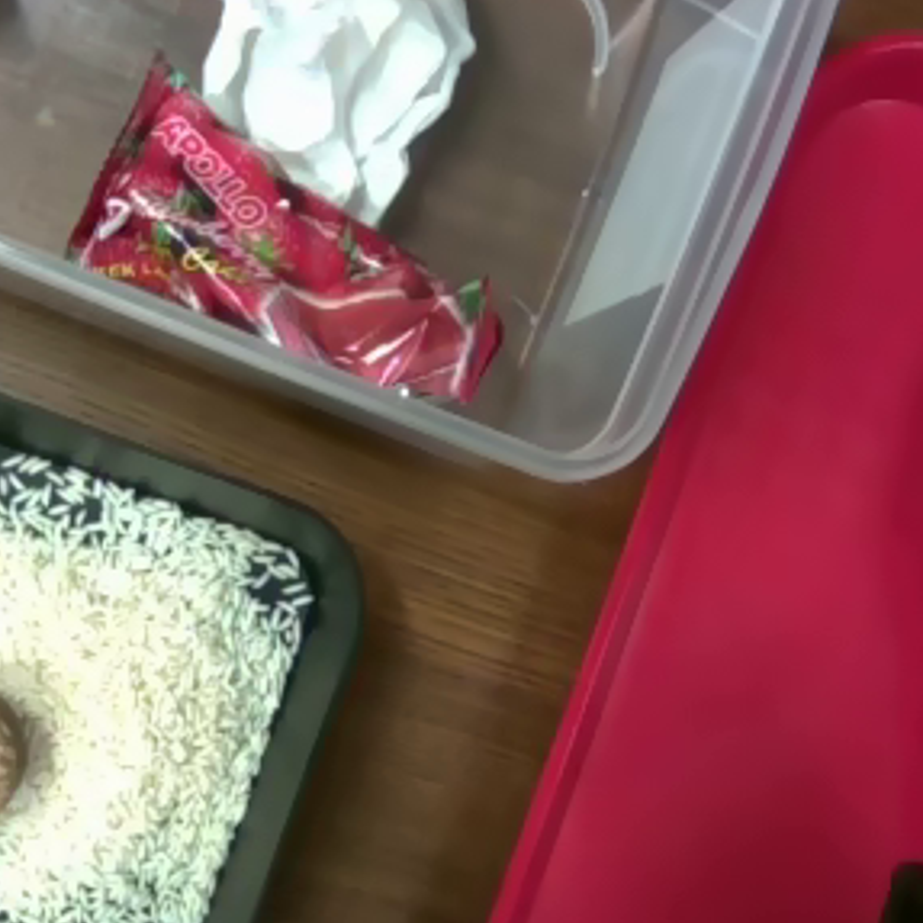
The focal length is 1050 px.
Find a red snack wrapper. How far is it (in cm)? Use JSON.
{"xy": [201, 226], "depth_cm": 25.6}
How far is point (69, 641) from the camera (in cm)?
28.4
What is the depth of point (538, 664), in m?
0.304
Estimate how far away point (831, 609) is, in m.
0.315
